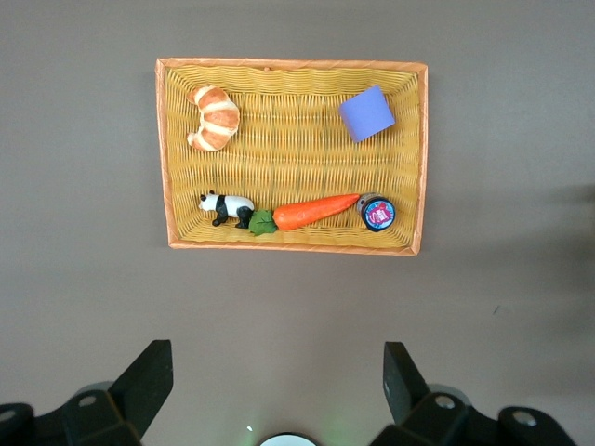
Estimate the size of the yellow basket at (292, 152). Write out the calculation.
Actual size ~ 40.0 cm
Opposite edges: (161, 153), (426, 158)
Apparent size = sqrt((426 - 161)**2 + (158 - 153)**2) = 265 px
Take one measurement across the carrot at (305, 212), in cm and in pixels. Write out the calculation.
Actual size ~ 13.8 cm
Opposite edges: (274, 220), (356, 200)
Apparent size = sqrt((356 - 274)**2 + (220 - 200)**2) = 84 px
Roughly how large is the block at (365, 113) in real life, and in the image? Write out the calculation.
Actual size ~ 6.6 cm
Opposite edges: (345, 124), (386, 104)
Apparent size = sqrt((386 - 345)**2 + (124 - 104)**2) = 46 px
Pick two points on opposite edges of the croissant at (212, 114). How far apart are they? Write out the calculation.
Actual size ~ 9.6 cm
Opposite edges: (212, 151), (213, 87)
Apparent size = sqrt((213 - 212)**2 + (151 - 87)**2) = 64 px
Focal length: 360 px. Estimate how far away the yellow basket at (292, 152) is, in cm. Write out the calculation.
Depth = focal length * actual size / apparent size = 360 * 40.0 / 265 = 54.3 cm
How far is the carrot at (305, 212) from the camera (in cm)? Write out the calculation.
Depth = focal length * actual size / apparent size = 360 * 13.8 / 84 = 59.1 cm
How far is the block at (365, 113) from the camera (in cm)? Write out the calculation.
Depth = focal length * actual size / apparent size = 360 * 6.6 / 46 = 51.7 cm
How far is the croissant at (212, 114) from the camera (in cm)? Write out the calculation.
Depth = focal length * actual size / apparent size = 360 * 9.6 / 64 = 54.0 cm
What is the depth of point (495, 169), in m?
0.596
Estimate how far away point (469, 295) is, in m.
0.636
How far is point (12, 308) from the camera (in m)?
0.666
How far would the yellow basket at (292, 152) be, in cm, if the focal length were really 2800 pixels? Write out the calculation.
Depth = focal length * actual size / apparent size = 2800 * 40.0 / 265 = 422.6 cm
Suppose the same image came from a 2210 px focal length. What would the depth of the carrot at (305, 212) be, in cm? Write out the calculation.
Depth = focal length * actual size / apparent size = 2210 * 13.8 / 84 = 363.1 cm
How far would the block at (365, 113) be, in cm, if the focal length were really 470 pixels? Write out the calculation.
Depth = focal length * actual size / apparent size = 470 * 6.6 / 46 = 67.4 cm
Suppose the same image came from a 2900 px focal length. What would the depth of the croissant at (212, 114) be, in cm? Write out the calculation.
Depth = focal length * actual size / apparent size = 2900 * 9.6 / 64 = 435.0 cm
